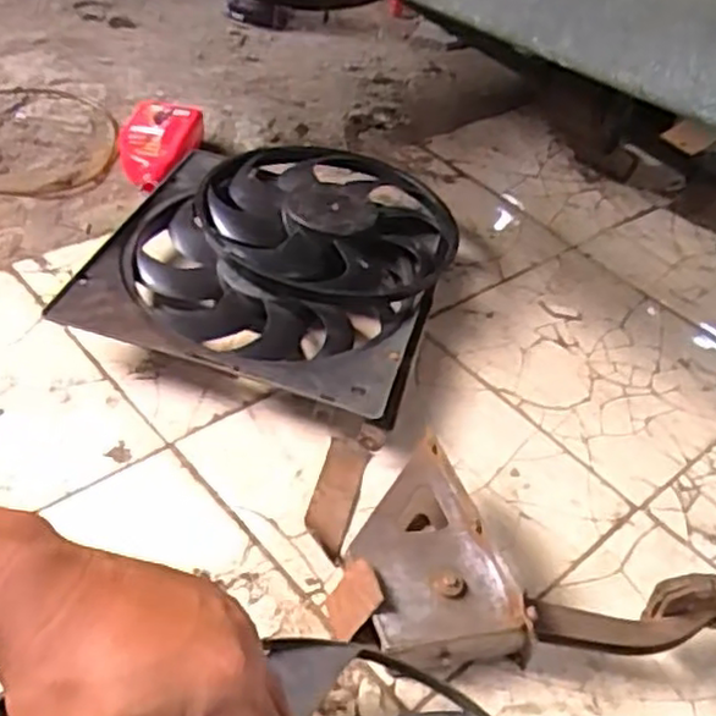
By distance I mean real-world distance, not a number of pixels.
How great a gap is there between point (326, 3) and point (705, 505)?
0.96 m

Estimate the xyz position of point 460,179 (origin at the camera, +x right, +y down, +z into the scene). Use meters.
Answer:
(0.179, -0.314, 1.406)

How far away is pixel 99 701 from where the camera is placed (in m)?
0.27

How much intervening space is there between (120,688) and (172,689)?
1.7 centimetres

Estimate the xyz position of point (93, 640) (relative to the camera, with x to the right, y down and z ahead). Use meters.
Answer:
(-0.089, 0.095, 0.277)

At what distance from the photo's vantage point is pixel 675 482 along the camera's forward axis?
0.98m

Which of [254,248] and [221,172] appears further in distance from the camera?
[221,172]

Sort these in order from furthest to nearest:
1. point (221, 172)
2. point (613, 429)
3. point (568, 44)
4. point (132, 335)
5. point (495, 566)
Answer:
point (221, 172) → point (613, 429) → point (132, 335) → point (495, 566) → point (568, 44)

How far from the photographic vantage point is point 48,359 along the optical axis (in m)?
0.96

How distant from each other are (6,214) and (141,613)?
3.238 ft

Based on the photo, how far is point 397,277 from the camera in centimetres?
110.5

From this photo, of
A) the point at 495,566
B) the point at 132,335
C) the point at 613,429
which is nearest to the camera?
the point at 495,566

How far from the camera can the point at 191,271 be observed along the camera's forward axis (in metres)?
1.07

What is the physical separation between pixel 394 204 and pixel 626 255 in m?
0.40

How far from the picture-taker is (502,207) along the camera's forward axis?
137.7 cm

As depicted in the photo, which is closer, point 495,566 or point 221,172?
point 495,566

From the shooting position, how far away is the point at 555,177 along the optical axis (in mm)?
1440

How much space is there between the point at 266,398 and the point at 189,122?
1.723 ft

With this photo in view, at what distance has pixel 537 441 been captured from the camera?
3.318 ft

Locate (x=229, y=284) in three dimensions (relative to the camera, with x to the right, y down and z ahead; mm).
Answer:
(-167, -96, 1058)

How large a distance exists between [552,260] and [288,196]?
1.445ft

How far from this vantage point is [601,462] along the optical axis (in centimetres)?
100.2

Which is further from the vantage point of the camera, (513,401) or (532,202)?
(532,202)
